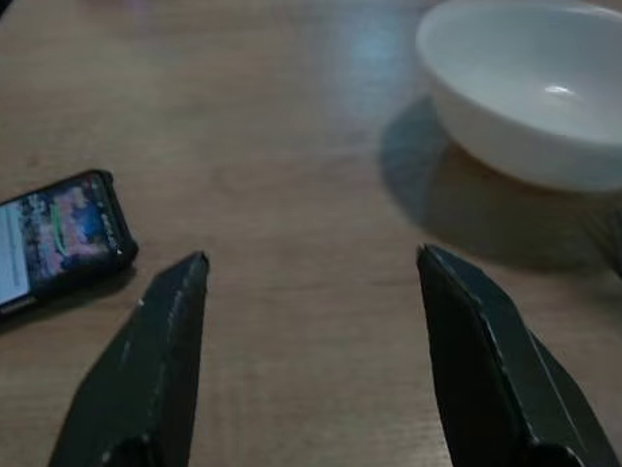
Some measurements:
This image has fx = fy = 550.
[request] which one closer to camera, pixel (456,159) or pixel (359,261)? Return JSON.
[reply] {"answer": "pixel (359,261)"}
[request] Estimate the distance from the camera to pixel (323,335). Answer in centimetres. Return JSON.
[reply] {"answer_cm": 23.1}
[request] Depth order question: does pixel (429,193) come after pixel (327,362) going away from the camera? Return JSON.
[reply] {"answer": true}
[request] Which of pixel (514,464) and pixel (273,421) is the camera farther from? Return JSON.
[reply] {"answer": "pixel (273,421)"}
